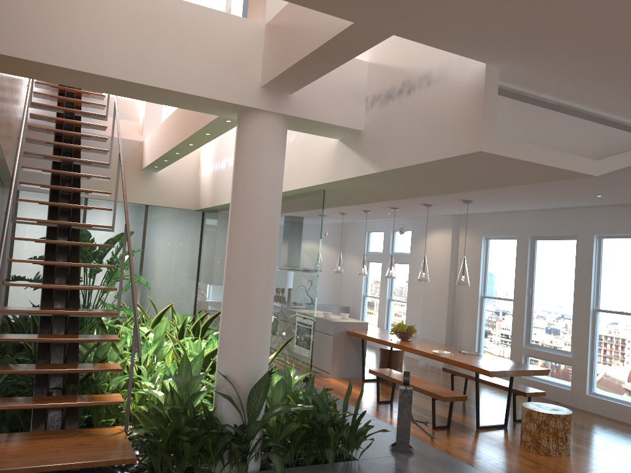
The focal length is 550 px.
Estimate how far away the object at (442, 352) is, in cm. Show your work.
Endpoints: (432, 351), (451, 353)
True span ≈ 23.3 cm
Span in pixels = sqrt((451 - 432)^2 + (353 - 351)^2) = 19 px
Distance from the camera = focal length * true span / span in pixels = 550 * 23.3 / 19 = 674.5 cm
